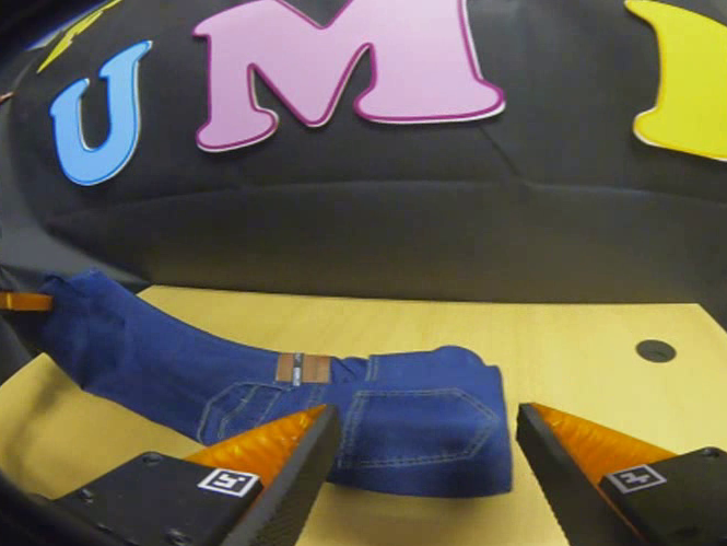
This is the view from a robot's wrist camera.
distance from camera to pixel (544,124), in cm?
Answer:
25.8 cm
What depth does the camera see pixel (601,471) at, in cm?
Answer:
5.9 cm
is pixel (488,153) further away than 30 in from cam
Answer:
no
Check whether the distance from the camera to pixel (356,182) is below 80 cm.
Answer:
yes
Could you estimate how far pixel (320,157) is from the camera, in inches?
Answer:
14.1 in
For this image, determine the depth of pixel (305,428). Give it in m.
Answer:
0.119 m
